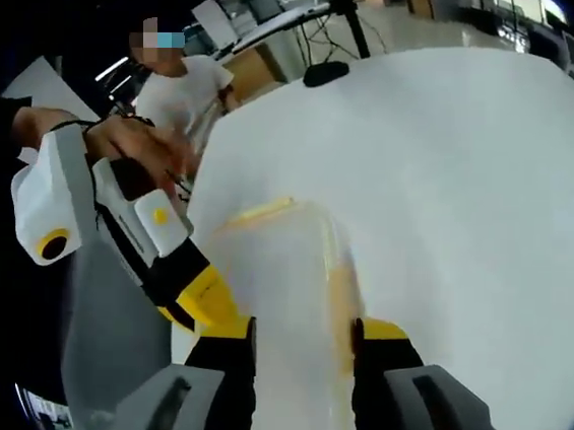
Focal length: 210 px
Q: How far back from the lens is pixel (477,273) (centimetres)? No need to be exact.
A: 12 centimeters
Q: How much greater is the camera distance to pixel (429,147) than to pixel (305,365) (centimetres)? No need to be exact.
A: 5 centimeters
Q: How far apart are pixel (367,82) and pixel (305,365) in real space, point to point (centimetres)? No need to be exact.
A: 43 centimeters
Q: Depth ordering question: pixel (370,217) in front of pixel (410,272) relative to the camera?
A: no
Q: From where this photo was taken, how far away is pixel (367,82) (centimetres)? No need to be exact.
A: 32 centimeters
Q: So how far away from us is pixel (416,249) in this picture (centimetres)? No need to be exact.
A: 16 centimeters
